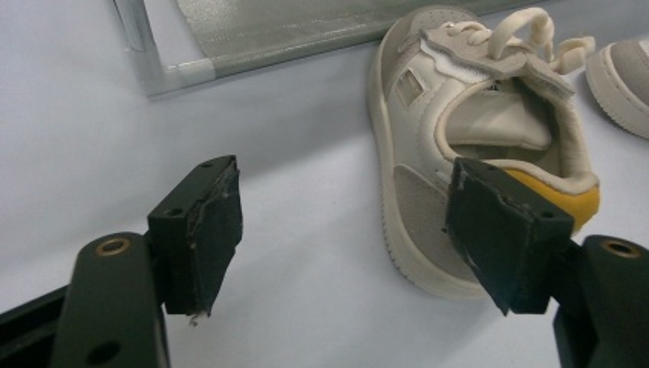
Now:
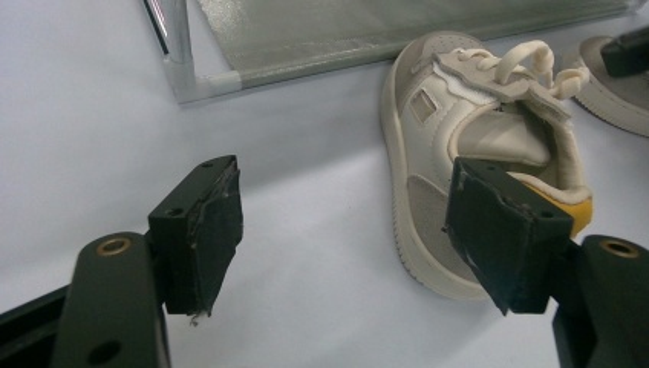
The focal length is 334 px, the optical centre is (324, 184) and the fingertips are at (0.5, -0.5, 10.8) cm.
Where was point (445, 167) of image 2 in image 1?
[432, 156]
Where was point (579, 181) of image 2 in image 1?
[584, 166]
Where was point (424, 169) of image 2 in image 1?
[410, 158]
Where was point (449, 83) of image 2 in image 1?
[437, 61]
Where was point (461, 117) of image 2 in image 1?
[450, 98]
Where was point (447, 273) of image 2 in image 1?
[438, 272]
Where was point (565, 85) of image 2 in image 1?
[567, 56]
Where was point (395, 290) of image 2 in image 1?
[385, 290]
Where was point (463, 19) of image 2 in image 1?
out of view
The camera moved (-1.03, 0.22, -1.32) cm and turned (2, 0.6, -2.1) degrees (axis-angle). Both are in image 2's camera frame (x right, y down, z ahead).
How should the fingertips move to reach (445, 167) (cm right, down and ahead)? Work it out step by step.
Match in image 1: (432, 156)
Lens distortion: small
With the camera's turn undone = (432, 156) rotated by (-2, -0.6, 2.1) degrees = (429, 172)
Disparity in x = 429 − 445 = -16 px
Pixels from centre = 429 − 324 = 105 px
Depth = (focal length × move right − pixels from centre × move ahead) / disparity = (334 × (-1.03) − 105 × (-1.32)) / (-16) = (-344.02 − (-138.6)) / (-16) = -205.42 / (-16) = 12.8 cm
Right of the camera = (x − centre x) × depth / focal length = (445 − 324) × 12.8 / 334 = 4.6 cm
Down from the camera = (y − centre y) × depth / focal length = (167 − 184) × 12.8 / 334 = -0.7 cm
From the fingertips = (right, down, depth) − fingertips = (4.6, -0.7, 12.8) − (0.5, -0.5, 10.8) = (4.1, -0.2, 2.0) cm
If I closed now, would that point be between the fingertips? no
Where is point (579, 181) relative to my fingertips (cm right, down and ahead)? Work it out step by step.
Match in image 1: (584, 166)
Lens distortion: small
With the camera's turn undone = (584, 166) rotated by (-2, -0.6, 2.1) degrees = (578, 187)
Disparity in y = 187 − 181 = 6 px, too small to triangulate
Estimated depth ≈ 13.0 cm
Right of the camera = (x − centre x) × depth / focal length = (579 − 324) × 13.0 / 334 = 9.9 cm
Down from the camera = (y − centre y) × depth / focal length = (181 − 184) × 13.0 / 334 = -0.1 cm
From the fingertips = (right, down, depth) − fingertips = (9.9, -0.1, 13.0) − (0.5, -0.5, 10.8) = (9.4, 0.4, 2.2) cm
If I closed now, would that point be between the fingertips? no
